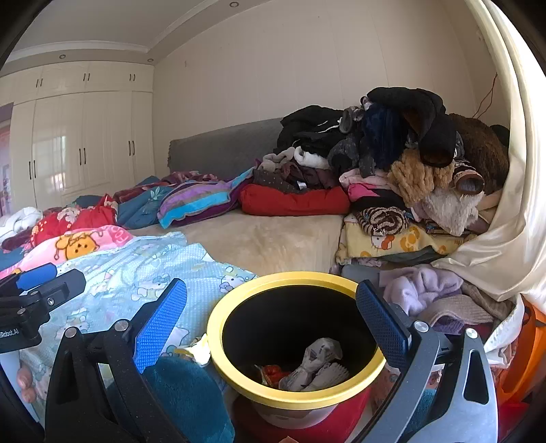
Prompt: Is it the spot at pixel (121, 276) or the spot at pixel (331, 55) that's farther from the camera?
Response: the spot at pixel (331, 55)

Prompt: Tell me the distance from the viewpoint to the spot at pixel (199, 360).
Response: approx. 197 mm

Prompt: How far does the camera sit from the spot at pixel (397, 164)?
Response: approx. 675 mm

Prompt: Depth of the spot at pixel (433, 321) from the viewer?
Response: approx. 317 mm

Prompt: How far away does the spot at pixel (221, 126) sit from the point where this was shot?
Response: approx. 2036 mm

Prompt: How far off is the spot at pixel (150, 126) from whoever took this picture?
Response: approx. 2628 mm

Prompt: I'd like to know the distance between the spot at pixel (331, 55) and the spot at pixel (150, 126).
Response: approx. 2756 mm

